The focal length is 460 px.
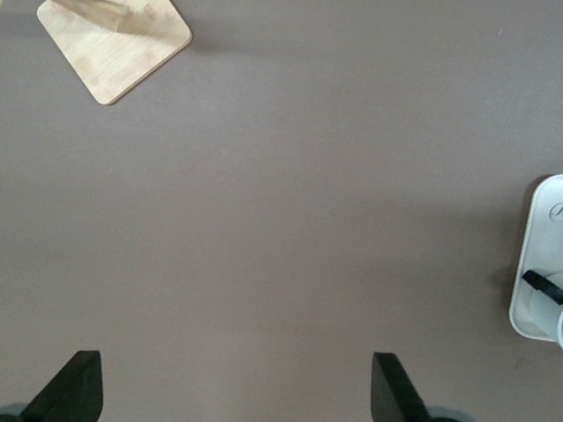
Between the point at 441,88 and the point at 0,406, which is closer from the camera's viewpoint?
the point at 441,88

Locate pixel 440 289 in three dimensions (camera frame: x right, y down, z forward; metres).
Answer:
(0.215, 0.105, 0.628)

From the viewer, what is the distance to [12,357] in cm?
68.4

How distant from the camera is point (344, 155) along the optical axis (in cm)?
61.3

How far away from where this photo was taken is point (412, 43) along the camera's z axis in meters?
0.588

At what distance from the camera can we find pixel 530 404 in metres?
0.642

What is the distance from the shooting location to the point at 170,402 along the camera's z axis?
0.677m

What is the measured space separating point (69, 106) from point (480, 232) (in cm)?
58.7

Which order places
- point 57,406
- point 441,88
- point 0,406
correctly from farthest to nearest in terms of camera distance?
point 0,406
point 441,88
point 57,406

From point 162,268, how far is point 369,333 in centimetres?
30.5

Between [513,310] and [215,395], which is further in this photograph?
[215,395]

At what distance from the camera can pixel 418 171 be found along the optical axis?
0.609 metres

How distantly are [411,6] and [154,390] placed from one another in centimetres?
64.2

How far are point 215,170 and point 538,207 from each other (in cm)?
42.7

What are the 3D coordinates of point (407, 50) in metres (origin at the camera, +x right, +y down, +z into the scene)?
(0.161, -0.207, 0.590)

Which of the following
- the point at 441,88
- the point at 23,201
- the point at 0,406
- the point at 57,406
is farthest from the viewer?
the point at 0,406

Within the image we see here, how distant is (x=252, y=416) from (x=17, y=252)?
42.3cm

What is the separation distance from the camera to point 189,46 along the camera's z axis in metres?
0.605

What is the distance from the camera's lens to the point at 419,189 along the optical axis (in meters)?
0.612

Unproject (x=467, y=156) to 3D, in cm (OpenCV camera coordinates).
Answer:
(24.2, -7.1, 60.3)

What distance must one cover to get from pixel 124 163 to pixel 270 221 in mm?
219

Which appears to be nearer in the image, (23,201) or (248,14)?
(248,14)

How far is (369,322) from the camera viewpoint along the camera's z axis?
64.0cm
